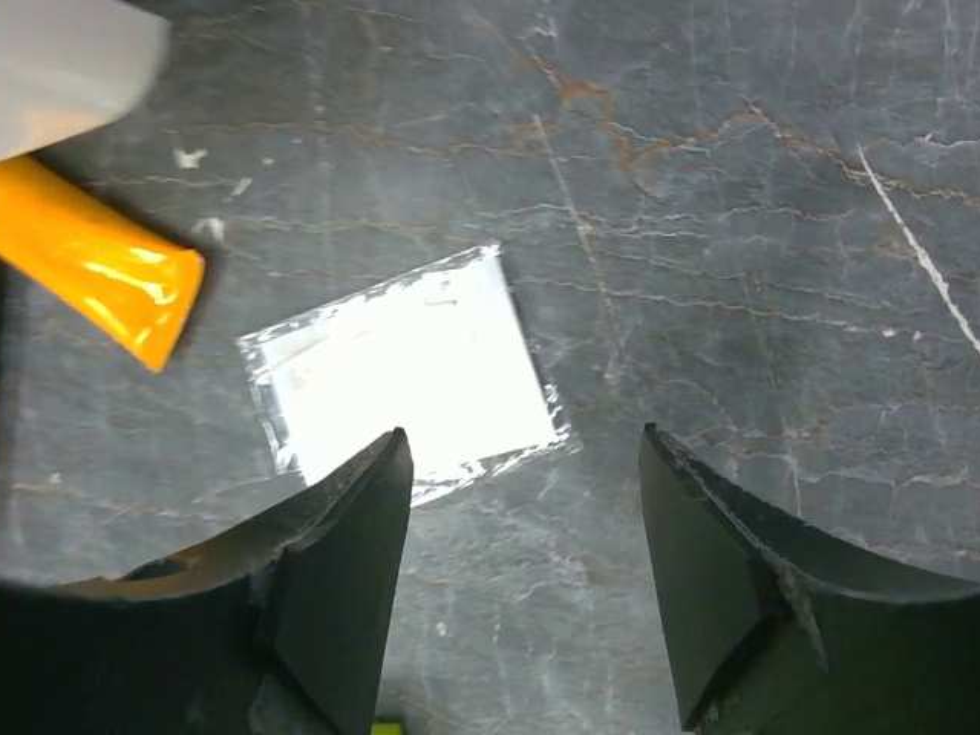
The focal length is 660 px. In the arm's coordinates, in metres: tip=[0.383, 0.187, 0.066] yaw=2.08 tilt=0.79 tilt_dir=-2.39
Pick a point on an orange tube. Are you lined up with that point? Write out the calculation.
Orange tube: at (117, 271)
Going straight down, the gripper lands at: (569, 400)
Gap right in the picture ≈ -0.152 m
Gap up in the picture ≈ 0.040 m
Picture right, in the arm's axes = (cos(yaw), sin(yaw)) = (cos(2.08), sin(2.08)) = (-0.487, 0.873)
Picture up, in the arm's axes = (-sin(yaw), cos(yaw)) = (-0.873, -0.487)
Move = gap right × picture right + gap up × picture up = -0.152 × (-0.487, 0.873) + 0.040 × (-0.873, -0.487) = (0.039, -0.152) m
New position = tip + move = (0.383, 0.187) + (0.039, -0.152) = (0.422, 0.035) m
Length of the move = √(0.039² + (-0.152)²) = 0.157 m
Lined up (within 0.02 m)? 0.157 ≥ 0.02, so no
